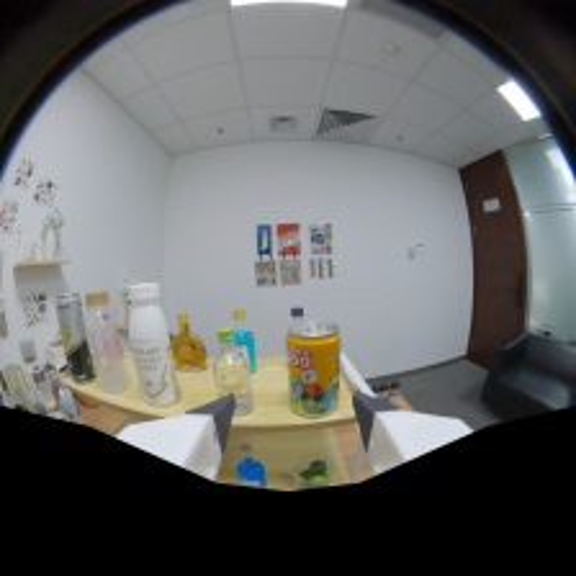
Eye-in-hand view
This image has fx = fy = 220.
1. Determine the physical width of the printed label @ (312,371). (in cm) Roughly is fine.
5 cm
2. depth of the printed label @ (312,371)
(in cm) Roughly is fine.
20 cm
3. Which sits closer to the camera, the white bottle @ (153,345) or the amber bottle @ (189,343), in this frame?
the white bottle
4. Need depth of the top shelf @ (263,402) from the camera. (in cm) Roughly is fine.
24 cm
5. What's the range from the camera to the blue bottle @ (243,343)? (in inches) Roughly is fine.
12 in
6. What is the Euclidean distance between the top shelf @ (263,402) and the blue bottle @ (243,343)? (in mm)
99 mm
